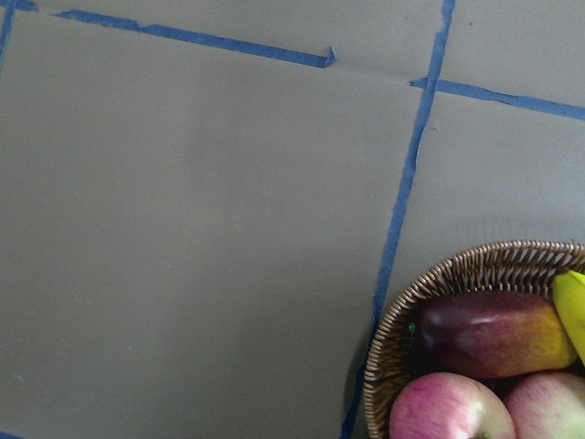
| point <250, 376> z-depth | 37.3 centimeters. |
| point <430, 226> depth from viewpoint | 36.3 centimeters. |
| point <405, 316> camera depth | 32.9 centimeters. |
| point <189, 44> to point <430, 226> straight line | 26.8 centimeters. |
